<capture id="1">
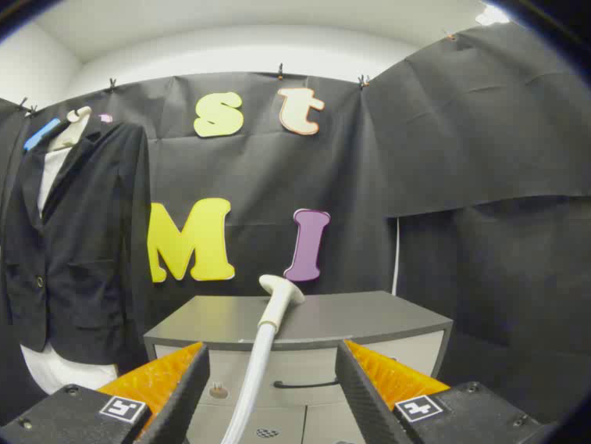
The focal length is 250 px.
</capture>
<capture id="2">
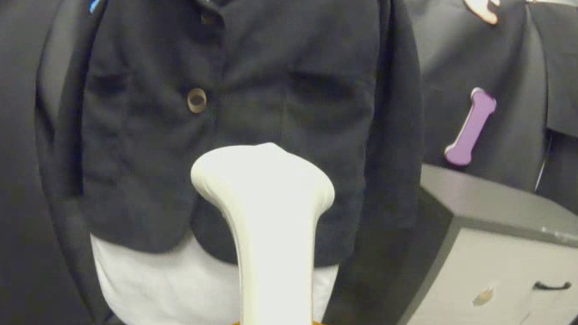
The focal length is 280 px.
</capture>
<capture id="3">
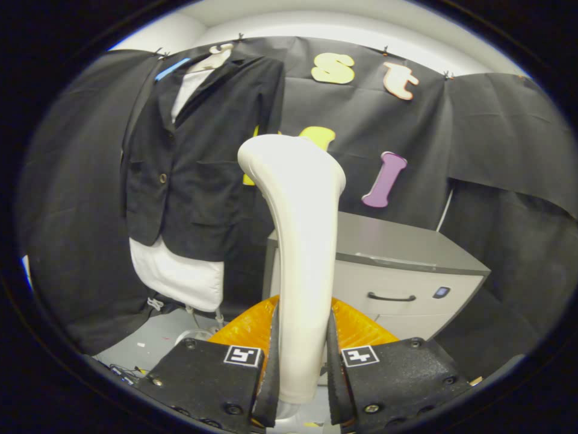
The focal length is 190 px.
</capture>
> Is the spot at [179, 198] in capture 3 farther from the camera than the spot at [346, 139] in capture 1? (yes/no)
no
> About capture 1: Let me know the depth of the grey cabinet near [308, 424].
32.4 cm
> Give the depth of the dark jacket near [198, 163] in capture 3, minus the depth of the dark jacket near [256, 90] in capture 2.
9.6 cm
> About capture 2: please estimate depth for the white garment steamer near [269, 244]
12.3 cm
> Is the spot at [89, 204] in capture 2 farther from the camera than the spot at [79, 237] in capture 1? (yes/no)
no
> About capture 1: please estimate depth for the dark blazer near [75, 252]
34.9 cm
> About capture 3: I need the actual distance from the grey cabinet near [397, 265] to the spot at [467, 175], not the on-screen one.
66.1 cm
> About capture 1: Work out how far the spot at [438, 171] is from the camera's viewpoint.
66.8 cm
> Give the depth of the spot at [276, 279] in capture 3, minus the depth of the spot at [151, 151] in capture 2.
10.2 cm
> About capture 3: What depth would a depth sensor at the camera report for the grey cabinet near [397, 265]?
31.5 cm
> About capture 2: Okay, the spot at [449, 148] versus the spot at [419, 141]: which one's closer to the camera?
the spot at [419, 141]
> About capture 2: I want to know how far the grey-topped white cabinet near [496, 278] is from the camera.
26.5 cm
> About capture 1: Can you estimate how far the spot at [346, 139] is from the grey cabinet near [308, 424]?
108.4 cm
